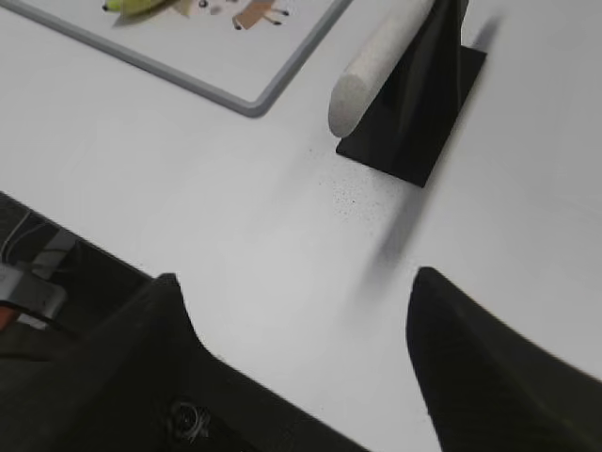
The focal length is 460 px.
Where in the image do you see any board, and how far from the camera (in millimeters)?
[246, 96], 418 millimeters

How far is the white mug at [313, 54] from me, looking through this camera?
not in frame

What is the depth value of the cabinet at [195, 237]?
not in view

